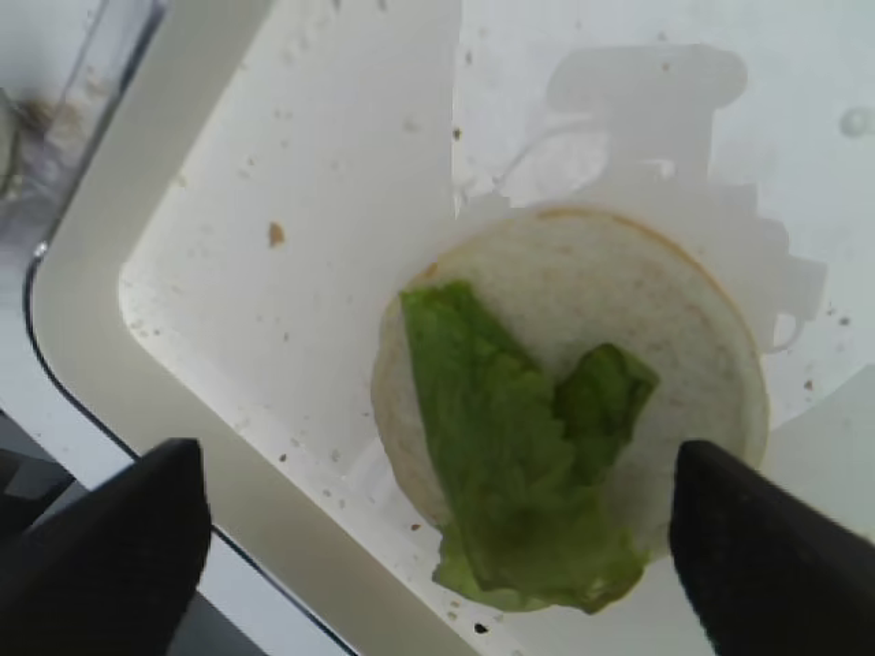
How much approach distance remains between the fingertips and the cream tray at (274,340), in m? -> 0.078 m.
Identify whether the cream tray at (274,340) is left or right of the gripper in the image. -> Left.
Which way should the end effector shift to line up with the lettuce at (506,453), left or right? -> Right.
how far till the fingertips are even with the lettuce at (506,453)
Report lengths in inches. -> 0.7 in.
